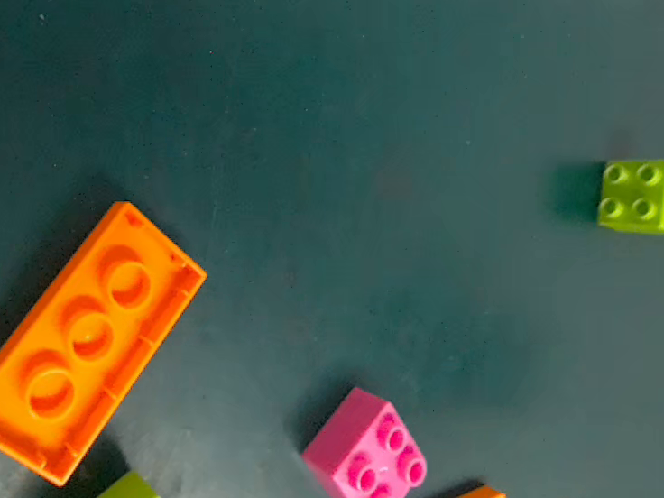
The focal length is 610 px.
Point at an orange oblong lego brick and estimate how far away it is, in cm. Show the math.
Pixel: (59, 377)
Opposite edges: (33, 307), (136, 379)
Apparent span = sqrt((136 - 33)^2 + (379 - 307)^2) = 126 px
Real span ≈ 3.2 cm
Depth = focal length * real span / apparent span = 610 * 3.2 / 126 = 15.5 cm
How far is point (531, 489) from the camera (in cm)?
27.5
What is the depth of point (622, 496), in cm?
31.8
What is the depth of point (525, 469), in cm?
27.2
